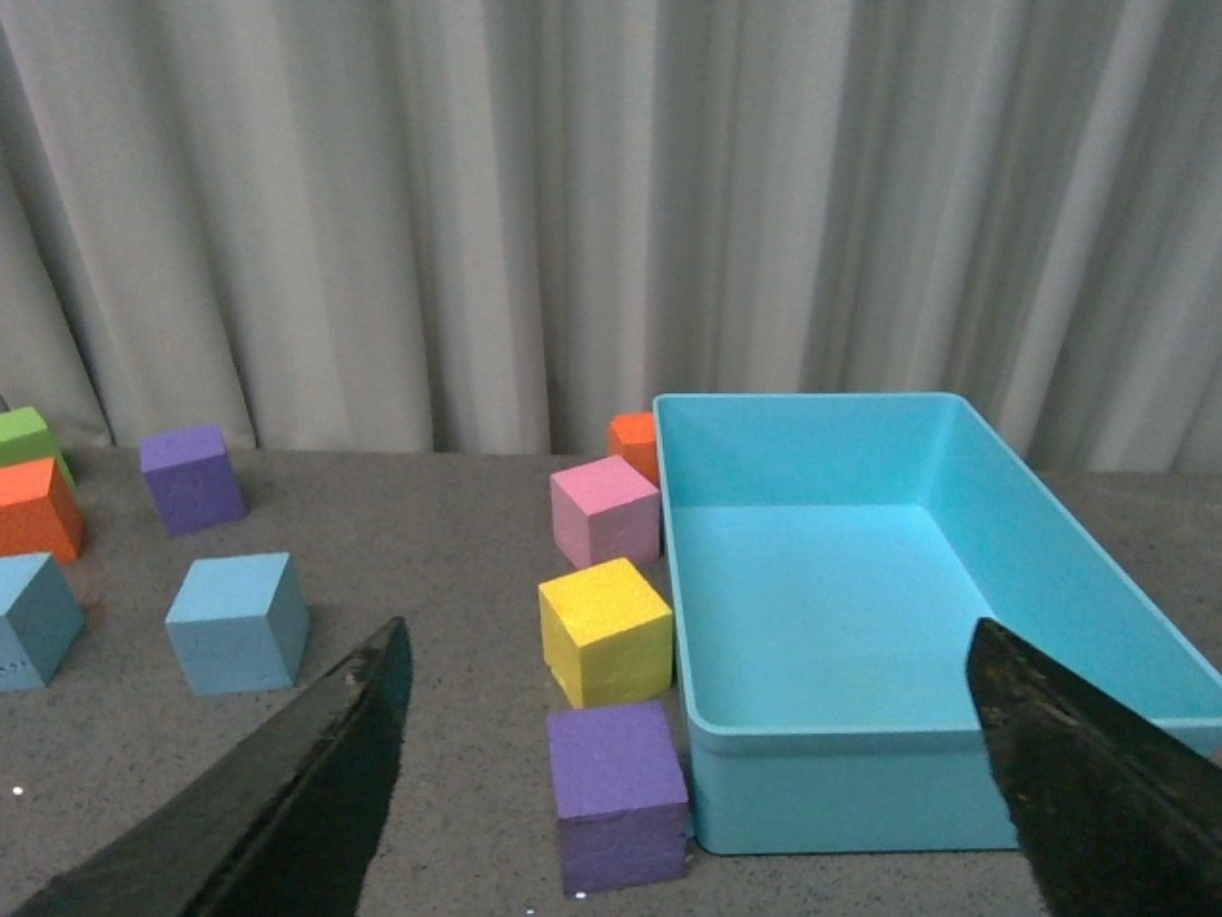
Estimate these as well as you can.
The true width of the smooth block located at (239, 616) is 8.3 cm.
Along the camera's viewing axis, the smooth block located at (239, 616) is 43.1 cm out.
